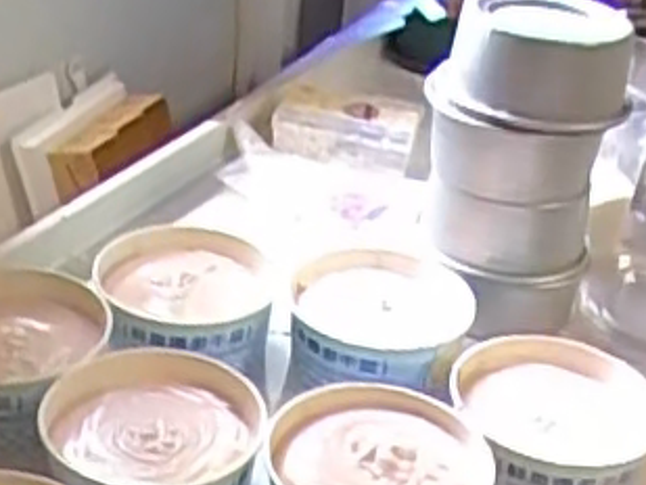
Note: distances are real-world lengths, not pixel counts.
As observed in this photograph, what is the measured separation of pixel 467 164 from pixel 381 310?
14.4cm

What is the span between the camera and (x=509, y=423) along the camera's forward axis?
2.897ft

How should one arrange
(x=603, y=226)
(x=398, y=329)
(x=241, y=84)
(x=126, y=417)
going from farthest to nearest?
(x=241, y=84)
(x=603, y=226)
(x=398, y=329)
(x=126, y=417)

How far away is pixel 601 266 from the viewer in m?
1.237

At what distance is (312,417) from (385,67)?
29.14 inches

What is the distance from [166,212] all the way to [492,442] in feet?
1.627

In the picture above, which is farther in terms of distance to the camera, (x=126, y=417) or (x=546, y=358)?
(x=546, y=358)

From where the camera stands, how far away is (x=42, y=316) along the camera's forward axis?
955 mm

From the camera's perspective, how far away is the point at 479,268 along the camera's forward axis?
41.57 inches

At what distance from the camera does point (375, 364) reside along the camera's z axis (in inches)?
37.71

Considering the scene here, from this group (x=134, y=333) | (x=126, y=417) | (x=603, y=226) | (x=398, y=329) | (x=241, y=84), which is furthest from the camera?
(x=241, y=84)

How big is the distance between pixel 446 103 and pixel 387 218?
272 mm

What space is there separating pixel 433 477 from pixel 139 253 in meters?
0.361

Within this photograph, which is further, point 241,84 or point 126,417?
point 241,84

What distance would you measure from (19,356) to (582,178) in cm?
49.0

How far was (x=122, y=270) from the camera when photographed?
1.035 metres

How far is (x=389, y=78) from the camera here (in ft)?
5.072

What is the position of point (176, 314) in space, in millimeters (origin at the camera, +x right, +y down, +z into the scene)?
(-124, 61, 1004)

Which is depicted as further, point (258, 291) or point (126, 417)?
point (258, 291)

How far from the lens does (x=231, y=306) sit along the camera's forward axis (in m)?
1.030

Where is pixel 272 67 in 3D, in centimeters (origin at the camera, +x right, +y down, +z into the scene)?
(-6.8, -23.8, 162.4)

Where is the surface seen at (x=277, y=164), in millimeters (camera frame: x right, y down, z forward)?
(-51, -87, 1319)

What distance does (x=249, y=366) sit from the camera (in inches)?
37.81
